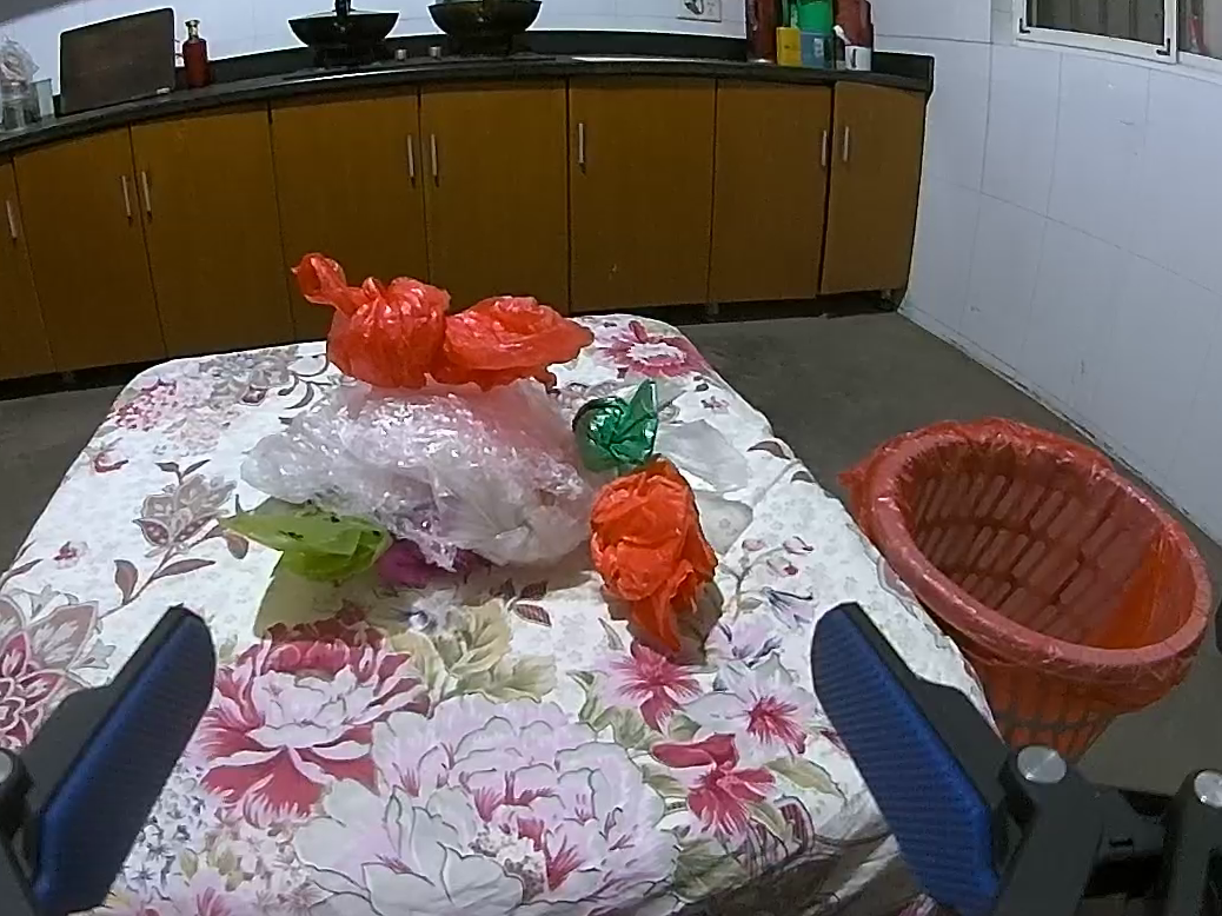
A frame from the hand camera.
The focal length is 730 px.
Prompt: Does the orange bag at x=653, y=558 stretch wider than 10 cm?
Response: no

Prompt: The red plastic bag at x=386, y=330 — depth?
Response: about 39.1 cm

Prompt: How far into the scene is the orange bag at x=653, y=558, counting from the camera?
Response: about 33.6 cm

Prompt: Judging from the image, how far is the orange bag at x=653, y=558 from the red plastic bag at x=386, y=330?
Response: about 18.6 cm

